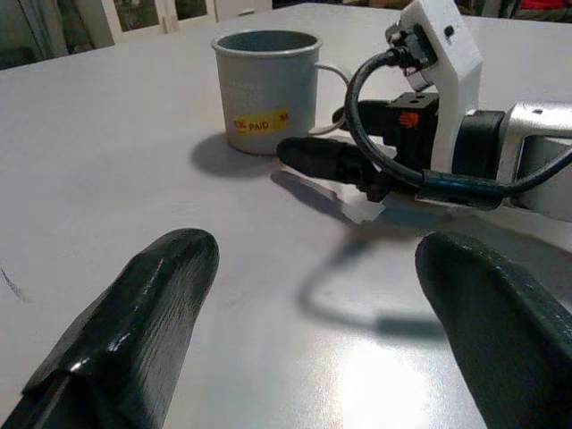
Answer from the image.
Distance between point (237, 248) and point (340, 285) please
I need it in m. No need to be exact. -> 0.06
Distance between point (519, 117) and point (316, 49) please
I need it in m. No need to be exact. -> 0.15
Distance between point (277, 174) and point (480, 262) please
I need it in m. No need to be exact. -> 0.20
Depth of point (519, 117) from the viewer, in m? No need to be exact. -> 0.19
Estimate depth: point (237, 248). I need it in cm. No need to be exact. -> 21
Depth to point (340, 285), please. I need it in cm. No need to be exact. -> 19
